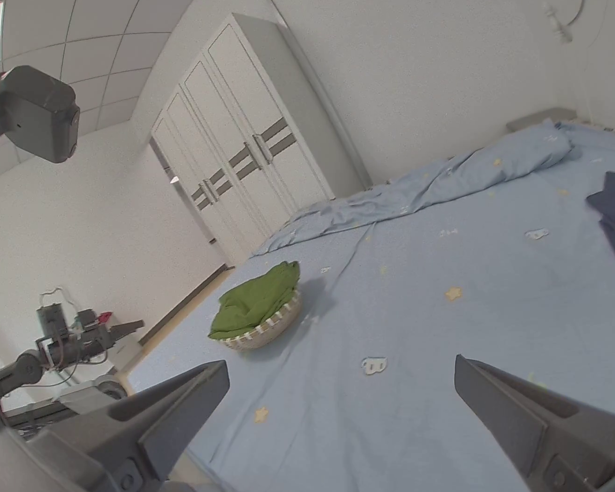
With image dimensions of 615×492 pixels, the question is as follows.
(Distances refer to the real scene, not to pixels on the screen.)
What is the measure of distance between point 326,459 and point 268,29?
2.313 meters

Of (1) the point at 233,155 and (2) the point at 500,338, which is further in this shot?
(1) the point at 233,155

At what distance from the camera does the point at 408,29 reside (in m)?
1.187

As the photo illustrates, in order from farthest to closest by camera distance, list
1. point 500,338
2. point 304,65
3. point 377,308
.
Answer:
1. point 304,65
2. point 377,308
3. point 500,338

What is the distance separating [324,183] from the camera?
161.3 cm

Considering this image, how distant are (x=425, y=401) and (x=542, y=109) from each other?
6.174ft

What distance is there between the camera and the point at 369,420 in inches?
11.20

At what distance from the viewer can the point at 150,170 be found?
3420 millimetres

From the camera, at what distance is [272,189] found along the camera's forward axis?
1861 millimetres

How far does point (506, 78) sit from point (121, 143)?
471.6cm

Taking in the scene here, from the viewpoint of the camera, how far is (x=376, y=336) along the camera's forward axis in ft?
1.381

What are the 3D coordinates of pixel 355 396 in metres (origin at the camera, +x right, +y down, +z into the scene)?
(0.069, 0.233, 0.333)

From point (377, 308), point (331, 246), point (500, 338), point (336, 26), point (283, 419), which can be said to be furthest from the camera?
point (336, 26)

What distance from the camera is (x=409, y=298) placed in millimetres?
458

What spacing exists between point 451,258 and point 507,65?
1577mm

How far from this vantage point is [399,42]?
126.4 centimetres

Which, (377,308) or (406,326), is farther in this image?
(377,308)

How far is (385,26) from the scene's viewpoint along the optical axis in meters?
1.245

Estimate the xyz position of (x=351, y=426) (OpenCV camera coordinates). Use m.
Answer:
(0.057, 0.255, 0.289)

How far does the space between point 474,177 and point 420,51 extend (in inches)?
48.09

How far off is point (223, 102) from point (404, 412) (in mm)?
2045

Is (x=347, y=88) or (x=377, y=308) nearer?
(x=377, y=308)

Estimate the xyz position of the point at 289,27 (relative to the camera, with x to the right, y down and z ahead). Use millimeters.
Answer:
(-193, -1734, 1526)
